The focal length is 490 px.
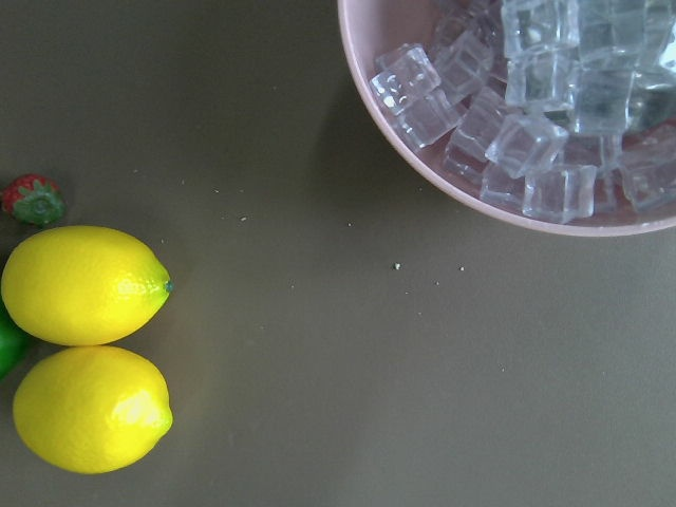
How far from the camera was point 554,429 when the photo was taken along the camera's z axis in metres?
0.276

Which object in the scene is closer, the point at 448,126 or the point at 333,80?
the point at 448,126

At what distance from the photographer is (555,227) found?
7.38 inches

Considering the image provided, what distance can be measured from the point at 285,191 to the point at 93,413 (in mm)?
158

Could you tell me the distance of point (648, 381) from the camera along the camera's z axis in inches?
10.65

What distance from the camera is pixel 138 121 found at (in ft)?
1.024

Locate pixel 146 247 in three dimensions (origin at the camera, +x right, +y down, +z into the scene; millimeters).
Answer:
(-111, -2, 281)

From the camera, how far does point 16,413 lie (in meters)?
0.256

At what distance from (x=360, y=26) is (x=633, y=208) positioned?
0.142 meters

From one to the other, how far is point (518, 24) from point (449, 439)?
0.219 meters

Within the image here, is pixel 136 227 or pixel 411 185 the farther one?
pixel 136 227

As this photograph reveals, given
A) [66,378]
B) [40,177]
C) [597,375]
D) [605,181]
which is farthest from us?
[40,177]

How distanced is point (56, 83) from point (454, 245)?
0.277m

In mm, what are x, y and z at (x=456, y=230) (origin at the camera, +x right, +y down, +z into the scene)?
(69, -12, 286)

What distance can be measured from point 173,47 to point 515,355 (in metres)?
0.282

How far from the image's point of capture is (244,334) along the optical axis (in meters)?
0.299

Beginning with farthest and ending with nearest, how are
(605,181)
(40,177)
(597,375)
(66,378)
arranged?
(40,177)
(597,375)
(66,378)
(605,181)

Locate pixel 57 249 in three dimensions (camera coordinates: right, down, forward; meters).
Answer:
(-0.146, -0.001, 0.252)

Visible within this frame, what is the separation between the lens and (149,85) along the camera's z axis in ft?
1.024

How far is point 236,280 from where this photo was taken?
11.85 inches

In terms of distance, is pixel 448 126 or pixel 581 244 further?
pixel 581 244

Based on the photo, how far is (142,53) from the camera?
1.028 ft

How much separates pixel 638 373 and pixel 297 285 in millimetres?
199
